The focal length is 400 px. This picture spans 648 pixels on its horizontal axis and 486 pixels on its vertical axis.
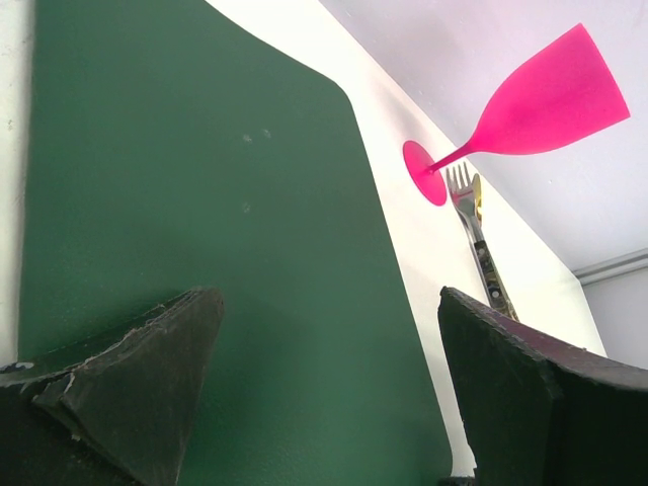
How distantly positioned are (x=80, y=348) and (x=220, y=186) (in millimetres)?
120

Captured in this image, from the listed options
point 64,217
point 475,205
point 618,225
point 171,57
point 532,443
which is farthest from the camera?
point 618,225

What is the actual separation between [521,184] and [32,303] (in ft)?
2.06

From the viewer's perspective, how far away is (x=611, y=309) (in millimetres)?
747

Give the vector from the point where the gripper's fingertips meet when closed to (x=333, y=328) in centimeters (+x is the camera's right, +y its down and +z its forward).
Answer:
(0.5, 2.6, 6.4)

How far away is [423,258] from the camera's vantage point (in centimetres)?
32.7

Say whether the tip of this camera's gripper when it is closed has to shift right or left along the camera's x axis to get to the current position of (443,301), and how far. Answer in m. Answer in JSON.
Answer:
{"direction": "right", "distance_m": 0.042}

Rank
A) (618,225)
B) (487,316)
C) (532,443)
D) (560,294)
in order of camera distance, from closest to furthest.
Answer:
(532,443) → (487,316) → (560,294) → (618,225)

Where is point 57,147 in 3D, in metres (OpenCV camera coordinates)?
(-0.099, -0.037, 0.146)

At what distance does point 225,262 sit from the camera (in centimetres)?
17.9

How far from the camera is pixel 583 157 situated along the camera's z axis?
21.74 inches

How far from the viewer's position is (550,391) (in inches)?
2.85

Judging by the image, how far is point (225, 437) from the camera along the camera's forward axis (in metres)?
0.15

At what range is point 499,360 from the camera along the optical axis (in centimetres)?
9.4

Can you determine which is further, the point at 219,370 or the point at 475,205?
the point at 475,205

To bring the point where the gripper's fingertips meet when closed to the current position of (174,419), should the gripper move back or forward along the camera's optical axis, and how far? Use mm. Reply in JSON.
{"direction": "back", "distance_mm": 39}

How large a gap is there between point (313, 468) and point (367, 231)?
0.504 feet

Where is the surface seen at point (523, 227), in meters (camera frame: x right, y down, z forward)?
(0.311, -0.031, 0.614)

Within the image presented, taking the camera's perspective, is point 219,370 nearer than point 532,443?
No

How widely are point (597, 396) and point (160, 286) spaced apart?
14.0cm

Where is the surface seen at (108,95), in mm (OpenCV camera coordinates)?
(-93, -65, 169)

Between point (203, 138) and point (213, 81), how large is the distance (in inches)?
1.73

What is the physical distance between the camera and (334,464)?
0.18 meters

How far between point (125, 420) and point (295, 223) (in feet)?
0.50

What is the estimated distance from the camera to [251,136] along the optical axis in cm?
22.5

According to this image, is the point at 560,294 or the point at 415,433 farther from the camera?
the point at 560,294

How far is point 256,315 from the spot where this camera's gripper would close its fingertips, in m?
0.05
